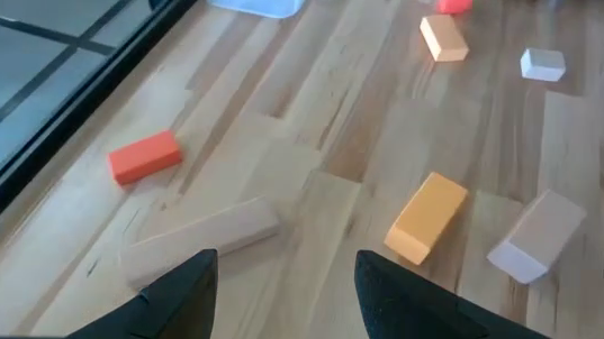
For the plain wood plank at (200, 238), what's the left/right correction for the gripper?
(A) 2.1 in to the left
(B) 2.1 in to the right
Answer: (A)
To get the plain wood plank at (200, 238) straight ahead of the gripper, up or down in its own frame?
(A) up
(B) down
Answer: (B)
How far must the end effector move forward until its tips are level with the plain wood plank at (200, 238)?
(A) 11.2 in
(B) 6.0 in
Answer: (B)
